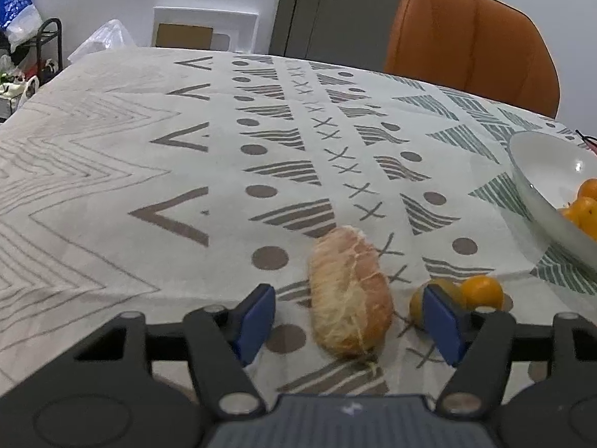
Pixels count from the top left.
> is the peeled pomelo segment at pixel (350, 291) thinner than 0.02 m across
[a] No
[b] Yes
a
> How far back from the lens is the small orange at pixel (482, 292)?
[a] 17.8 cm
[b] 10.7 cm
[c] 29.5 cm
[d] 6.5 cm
a
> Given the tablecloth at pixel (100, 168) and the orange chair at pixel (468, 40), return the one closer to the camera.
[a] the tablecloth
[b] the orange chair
a
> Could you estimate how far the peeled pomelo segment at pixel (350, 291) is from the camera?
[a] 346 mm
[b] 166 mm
b
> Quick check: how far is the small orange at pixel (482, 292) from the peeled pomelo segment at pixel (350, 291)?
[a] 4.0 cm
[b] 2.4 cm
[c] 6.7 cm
c
